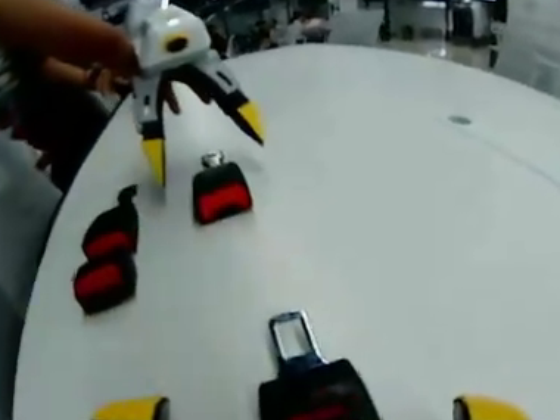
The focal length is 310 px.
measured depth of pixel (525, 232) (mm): 199
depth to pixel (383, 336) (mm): 153
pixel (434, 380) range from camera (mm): 124
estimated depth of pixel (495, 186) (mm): 255
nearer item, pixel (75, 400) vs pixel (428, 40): pixel (75, 400)
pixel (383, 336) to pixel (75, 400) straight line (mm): 200
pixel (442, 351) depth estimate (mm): 137
